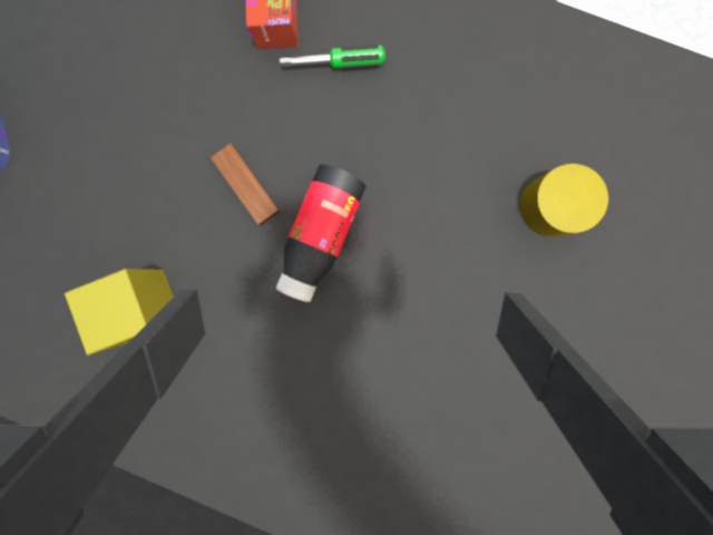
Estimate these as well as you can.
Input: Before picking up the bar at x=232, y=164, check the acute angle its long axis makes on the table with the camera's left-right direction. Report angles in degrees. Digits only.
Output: 54
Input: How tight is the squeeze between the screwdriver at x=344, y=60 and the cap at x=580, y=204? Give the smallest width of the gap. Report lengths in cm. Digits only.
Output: 16.6
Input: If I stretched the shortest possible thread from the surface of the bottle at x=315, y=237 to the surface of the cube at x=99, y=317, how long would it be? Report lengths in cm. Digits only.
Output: 9.5
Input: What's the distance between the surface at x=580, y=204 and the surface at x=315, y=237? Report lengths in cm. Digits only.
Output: 20.8
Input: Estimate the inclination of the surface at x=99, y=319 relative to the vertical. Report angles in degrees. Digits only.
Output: 90
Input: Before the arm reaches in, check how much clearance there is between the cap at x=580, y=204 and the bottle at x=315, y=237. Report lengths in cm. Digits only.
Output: 13.5
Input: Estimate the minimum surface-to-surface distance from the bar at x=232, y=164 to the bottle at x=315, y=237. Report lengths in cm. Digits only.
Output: 2.4
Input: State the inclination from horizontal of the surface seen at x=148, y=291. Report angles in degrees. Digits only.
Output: 90
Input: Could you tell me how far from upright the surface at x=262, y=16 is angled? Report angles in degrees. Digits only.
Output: 90
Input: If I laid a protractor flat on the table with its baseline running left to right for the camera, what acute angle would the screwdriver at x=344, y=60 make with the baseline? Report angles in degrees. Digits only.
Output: 3
